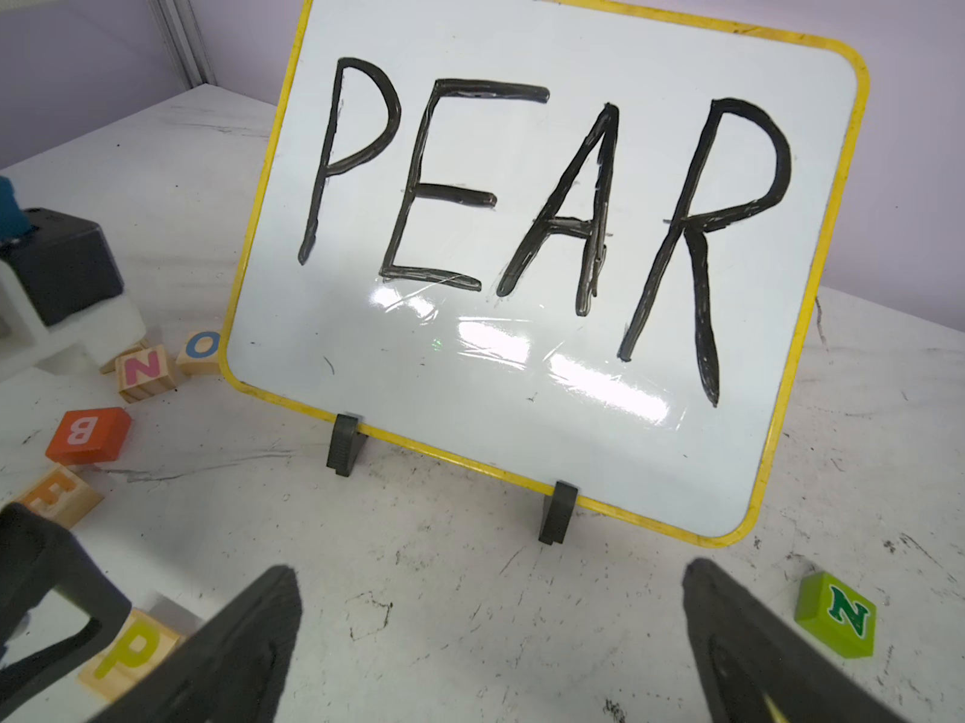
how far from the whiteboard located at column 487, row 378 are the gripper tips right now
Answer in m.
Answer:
0.161 m
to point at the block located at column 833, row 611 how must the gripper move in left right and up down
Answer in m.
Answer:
Right 0.196 m, down 0.138 m
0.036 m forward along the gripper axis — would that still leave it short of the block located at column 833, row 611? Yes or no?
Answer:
Yes
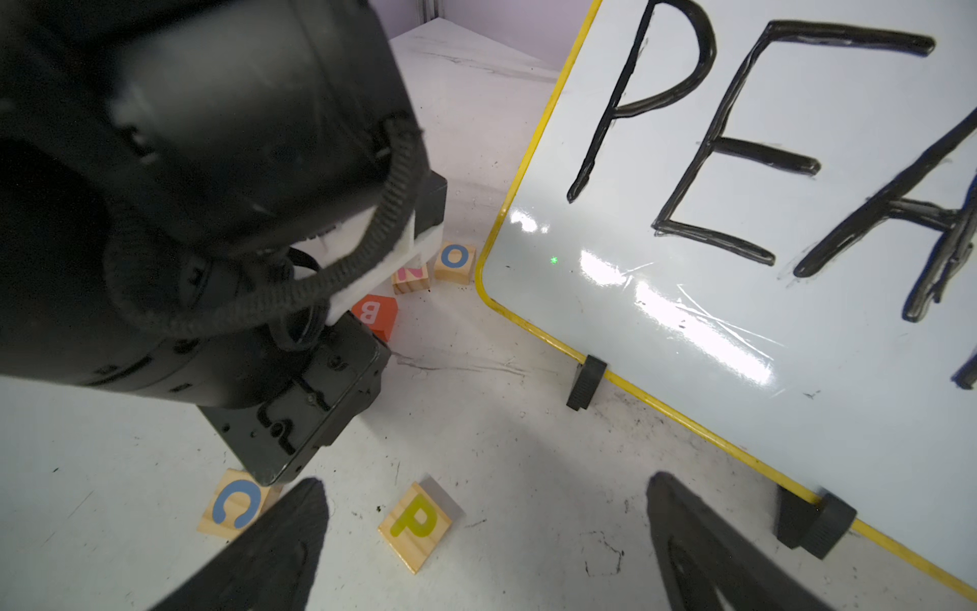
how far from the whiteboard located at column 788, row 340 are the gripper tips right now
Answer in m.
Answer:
0.202 m
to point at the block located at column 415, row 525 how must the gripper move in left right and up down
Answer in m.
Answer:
Left 0.038 m, down 0.100 m
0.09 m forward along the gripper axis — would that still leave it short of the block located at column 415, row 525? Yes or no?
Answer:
No
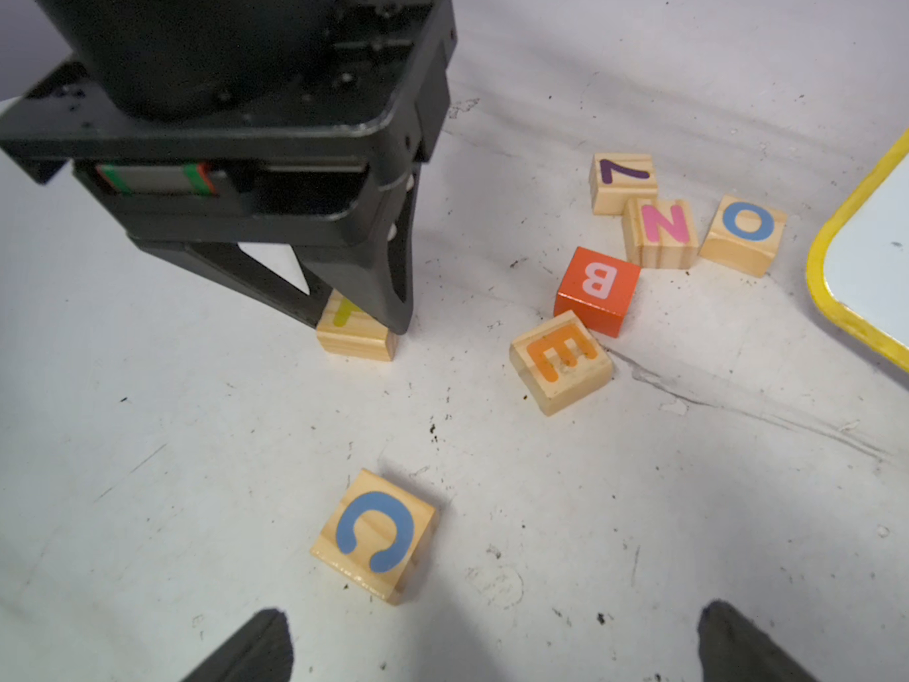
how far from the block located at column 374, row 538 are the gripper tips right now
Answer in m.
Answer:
0.060 m
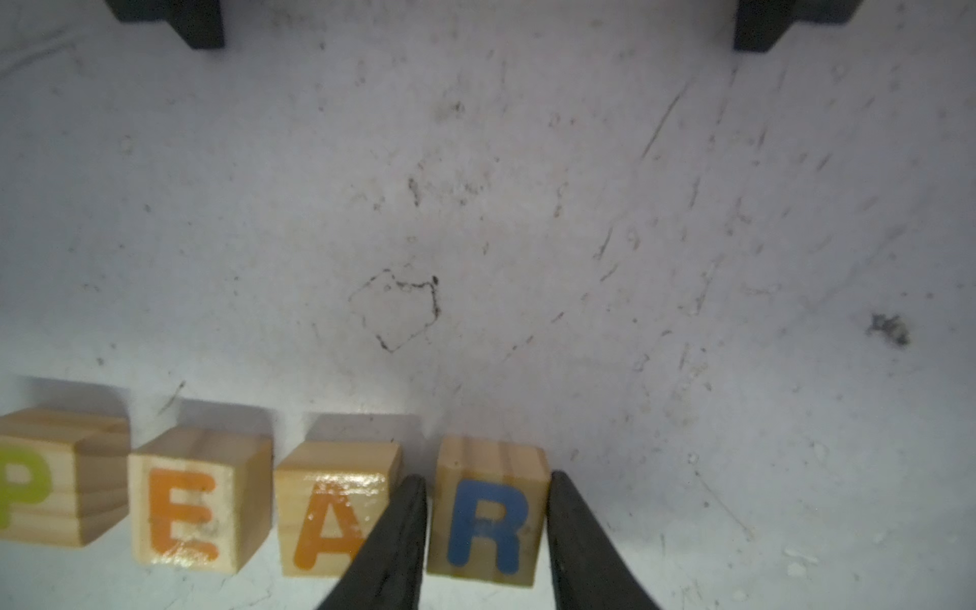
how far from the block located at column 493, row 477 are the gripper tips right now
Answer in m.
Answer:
0.010 m
